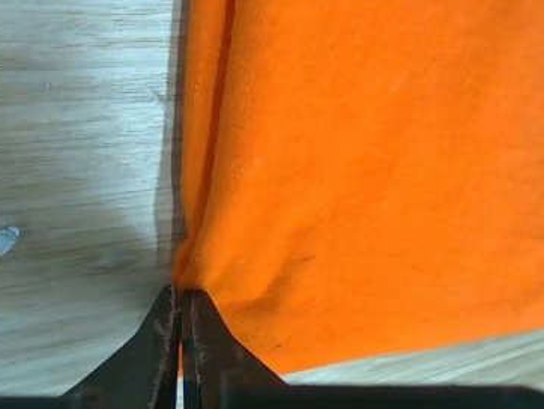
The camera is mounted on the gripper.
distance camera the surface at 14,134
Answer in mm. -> 113mm.
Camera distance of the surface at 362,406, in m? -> 0.035m from the camera.
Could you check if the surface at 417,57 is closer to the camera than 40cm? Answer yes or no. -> yes
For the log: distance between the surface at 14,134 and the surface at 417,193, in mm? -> Roughly 120mm in a straight line.
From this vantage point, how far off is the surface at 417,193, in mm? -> That's 185mm.
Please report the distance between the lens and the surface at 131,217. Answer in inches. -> That's 5.3in.
